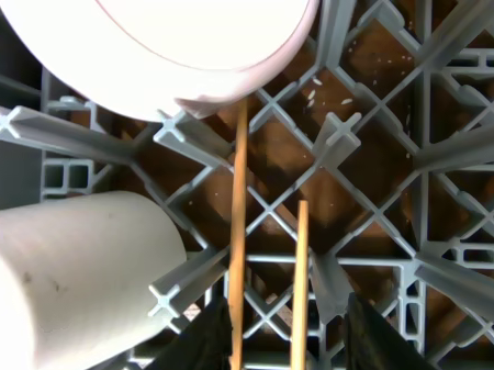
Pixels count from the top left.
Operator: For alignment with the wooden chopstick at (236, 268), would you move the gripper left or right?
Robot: Left.
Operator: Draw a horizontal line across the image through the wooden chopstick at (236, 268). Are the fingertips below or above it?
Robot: Below.
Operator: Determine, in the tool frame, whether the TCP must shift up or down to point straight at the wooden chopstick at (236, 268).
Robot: Down.
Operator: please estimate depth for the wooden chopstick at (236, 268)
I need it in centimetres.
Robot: 17.7 centimeters.
